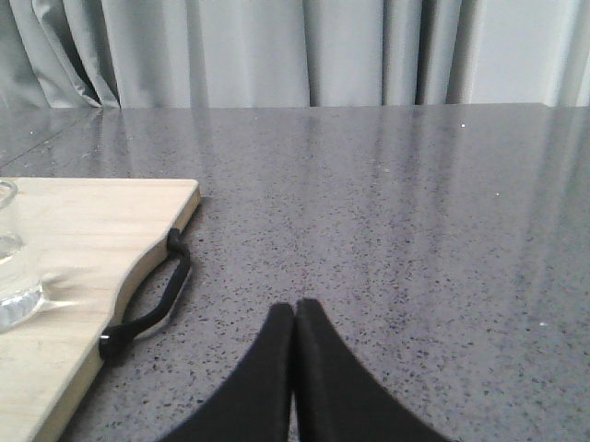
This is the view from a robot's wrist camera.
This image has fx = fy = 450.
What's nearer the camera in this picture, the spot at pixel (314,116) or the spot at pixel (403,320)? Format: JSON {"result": "spot at pixel (403,320)"}
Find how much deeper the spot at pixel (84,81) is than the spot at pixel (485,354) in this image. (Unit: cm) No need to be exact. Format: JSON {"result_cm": 46}
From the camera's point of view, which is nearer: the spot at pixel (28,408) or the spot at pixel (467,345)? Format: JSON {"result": "spot at pixel (28,408)"}
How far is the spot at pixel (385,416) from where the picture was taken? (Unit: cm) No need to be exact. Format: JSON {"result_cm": 7}
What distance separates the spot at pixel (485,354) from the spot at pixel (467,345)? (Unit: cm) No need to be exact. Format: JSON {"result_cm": 1}
